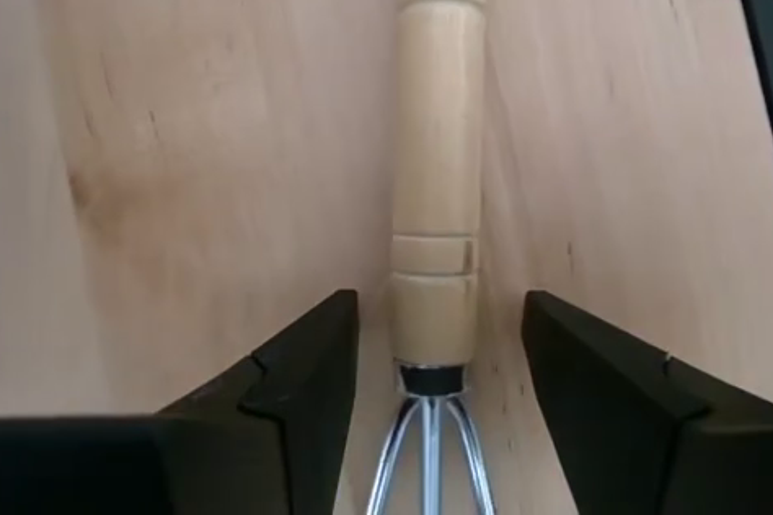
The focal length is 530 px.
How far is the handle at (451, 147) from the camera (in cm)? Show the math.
Actual size: about 1.7 cm
Opposite edges: (397, 146), (481, 148)
Apparent size = sqrt((481 - 397)^2 + (148 - 146)^2) = 84 px
Distance = focal length * actual size / apparent size = 530 * 1.7 / 84 = 10.7 cm
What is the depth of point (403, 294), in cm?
10.6
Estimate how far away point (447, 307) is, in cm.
10.3
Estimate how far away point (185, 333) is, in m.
0.115
